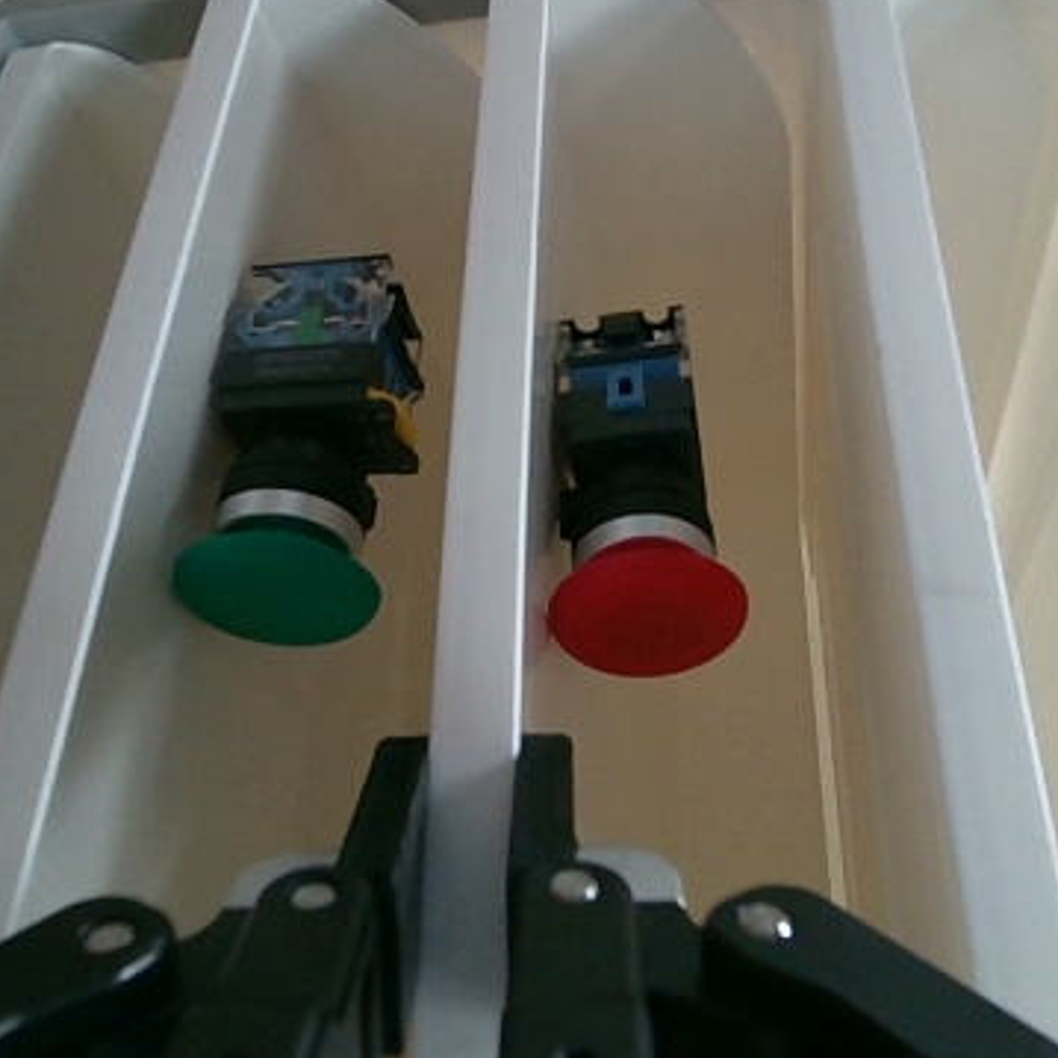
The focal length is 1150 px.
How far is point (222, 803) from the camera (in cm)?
20.4
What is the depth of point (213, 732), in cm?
20.5
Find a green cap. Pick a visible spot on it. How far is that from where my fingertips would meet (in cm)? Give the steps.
Where the fingertips would meet: pixel (473, 804), depth ≈ 16.4 cm
Green cap: pixel (278, 582), depth ≈ 20.9 cm
Forward = object depth - fingertip depth = 20.9 - 16.4 = 4.5 cm
Right of the fingertips ≈ -3.8 cm
Down from the fingertips ≈ -2.4 cm
Distance = sqrt(forward^2 + right^2 + down^2) = sqrt(4.5^2 + (-3.8)^2 + (-2.4)^2) = 6.4 cm
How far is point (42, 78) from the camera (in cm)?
28.2
